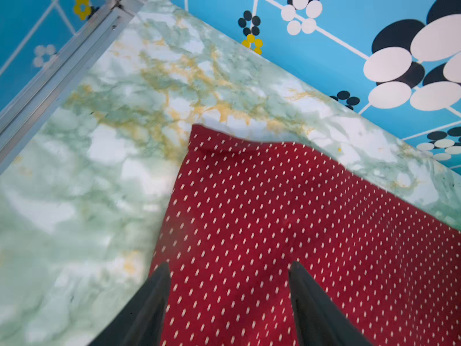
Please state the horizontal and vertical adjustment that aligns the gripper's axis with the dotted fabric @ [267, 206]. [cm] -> 5.8 cm right and 7.8 cm down
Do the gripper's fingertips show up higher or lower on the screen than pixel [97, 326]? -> Higher
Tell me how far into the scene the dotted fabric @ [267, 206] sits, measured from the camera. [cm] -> 26.2 cm
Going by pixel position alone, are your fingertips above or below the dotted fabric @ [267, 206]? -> Below
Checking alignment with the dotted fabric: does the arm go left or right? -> Right
